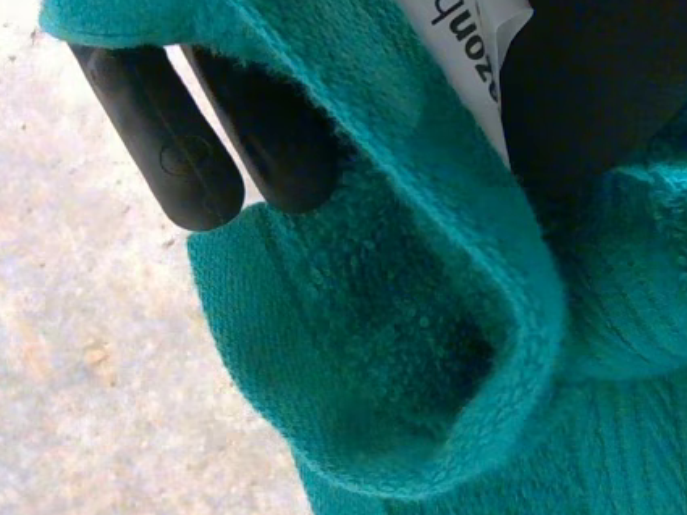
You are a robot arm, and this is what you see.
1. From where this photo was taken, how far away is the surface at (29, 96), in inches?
27.7 inches.
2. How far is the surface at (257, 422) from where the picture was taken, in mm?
711 millimetres.
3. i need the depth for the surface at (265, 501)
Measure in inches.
27.6 inches.
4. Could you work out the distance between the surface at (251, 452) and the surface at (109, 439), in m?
0.147 metres.
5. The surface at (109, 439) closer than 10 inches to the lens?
No.
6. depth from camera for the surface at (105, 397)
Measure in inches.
26.8 inches.
